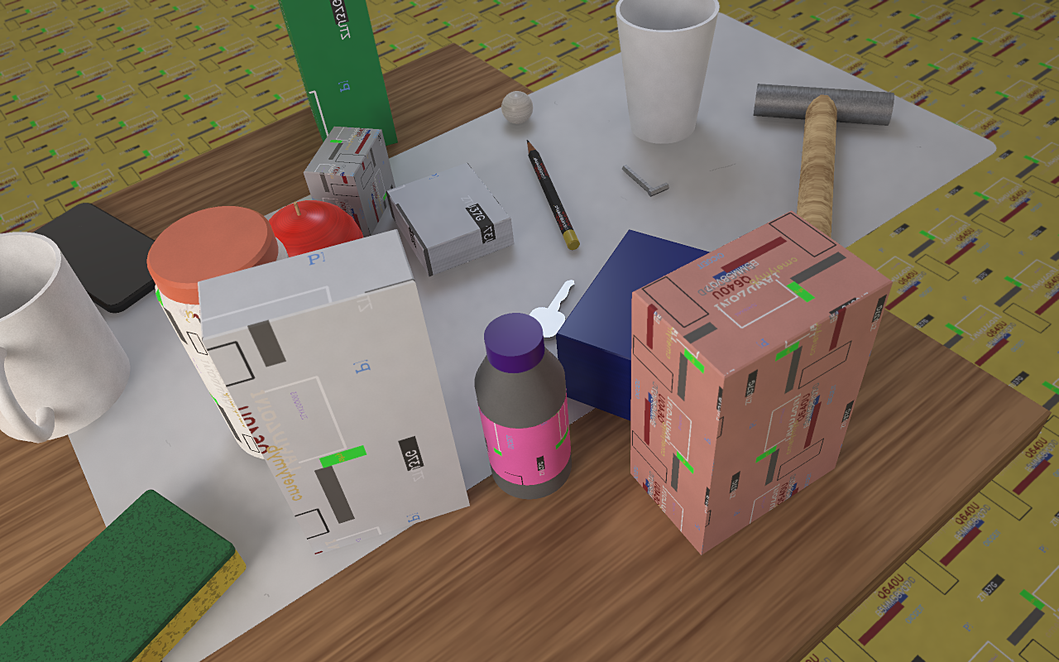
depth from camera for the box @ column 337, row 387
Use a full sentence.

The distance between the lens and the box @ column 337, row 387 is 397 mm.

The pencil @ column 553, row 199 or the spot at pixel column 419, row 655: which one is nearer the camera? Use a full sentence.

Of the pencil @ column 553, row 199 and the spot at pixel column 419, row 655, the one in front from the camera's view is the spot at pixel column 419, row 655.

What's the distance to the spot at pixel column 222, row 387 from the camera position? Use a full sentence.

From where the picture was taken, the spot at pixel column 222, row 387 is about 478 mm away.

How far is the hex key @ column 644, row 184 from where the picture was taken? Use a full sentence.

The hex key @ column 644, row 184 sits 685 mm from the camera.

is the spot at pixel column 139, row 240 nearer to camera compared to the spot at pixel column 961, row 525
Yes or no?

yes

what is distance of the spot at pixel column 256, row 462 to the camera
Use a full sentence.

The spot at pixel column 256, row 462 lies at roughly 533 mm from the camera.

Estimate how far the hex key @ column 644, row 184 lies from the box @ column 337, row 387 in the physical scene. Use a full sentence.

In the real scene, the box @ column 337, row 387 and the hex key @ column 644, row 184 are separated by 369 mm, point to point.

